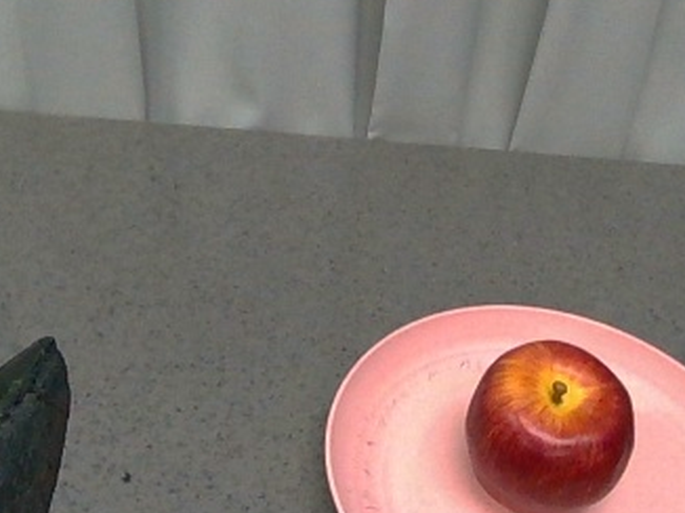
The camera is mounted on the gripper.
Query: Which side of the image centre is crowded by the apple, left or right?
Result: Right
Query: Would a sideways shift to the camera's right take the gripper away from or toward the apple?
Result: Toward
